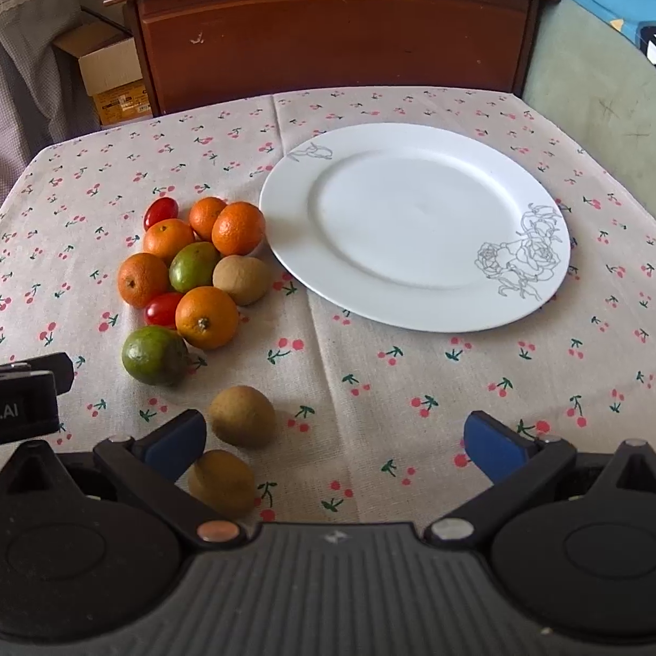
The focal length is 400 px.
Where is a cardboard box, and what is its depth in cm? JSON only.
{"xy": [106, 56], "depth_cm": 40.1}
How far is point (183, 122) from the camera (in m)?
0.339
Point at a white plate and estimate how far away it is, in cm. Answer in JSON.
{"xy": [415, 227], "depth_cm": 24.1}
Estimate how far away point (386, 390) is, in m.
0.182
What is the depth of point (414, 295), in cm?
20.2
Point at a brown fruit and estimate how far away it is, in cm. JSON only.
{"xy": [243, 420], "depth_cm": 15.1}
